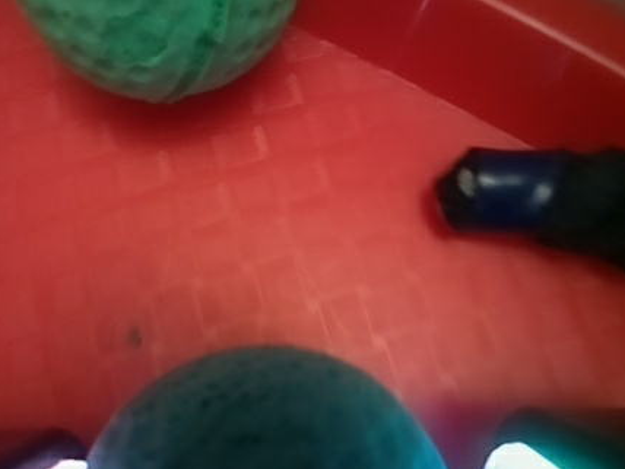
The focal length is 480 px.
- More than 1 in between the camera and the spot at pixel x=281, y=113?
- yes
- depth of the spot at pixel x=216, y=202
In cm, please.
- 7.8 cm
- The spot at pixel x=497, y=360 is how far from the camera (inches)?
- 2.9 in
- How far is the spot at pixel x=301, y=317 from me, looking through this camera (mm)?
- 74 mm
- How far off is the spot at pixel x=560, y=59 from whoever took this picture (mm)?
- 76 mm
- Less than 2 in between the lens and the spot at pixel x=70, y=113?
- no
